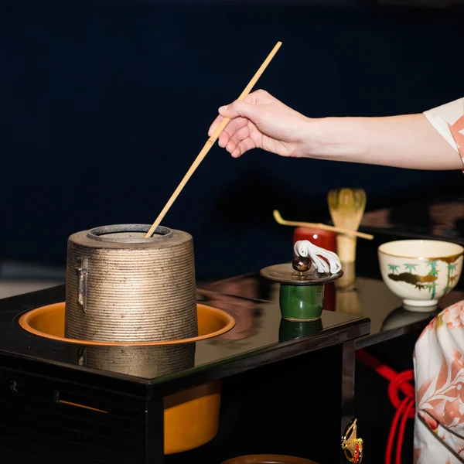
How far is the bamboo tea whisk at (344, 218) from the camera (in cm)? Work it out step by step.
Edge pixels: (346, 188), (346, 263)
True size ≈ 13.0 cm
Size in the image = 263 − 188 = 75 px
Focal length ≈ 1380 px
Depth = focal length × true size ÷ size in the image = 1380 × 13.0 ÷ 75 = 239.2 cm
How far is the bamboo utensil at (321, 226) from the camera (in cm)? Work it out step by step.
Edge pixels: (272, 214), (372, 239)
True size ≈ 17.1 cm
Size in the image = √((372 − 272)² + (239 − 214)²) = 103 px
Depth = focal length × true size ÷ size in the image = 1380 × 17.1 ÷ 103 = 229.1 cm
